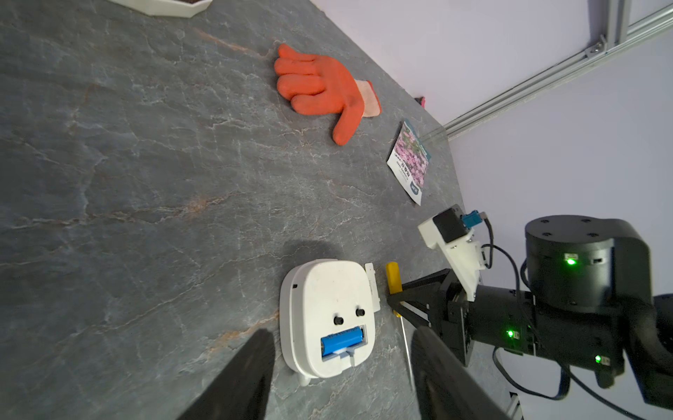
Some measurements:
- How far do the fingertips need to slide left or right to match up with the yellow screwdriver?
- Right: 7 cm
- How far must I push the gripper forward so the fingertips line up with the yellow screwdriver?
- 19 cm
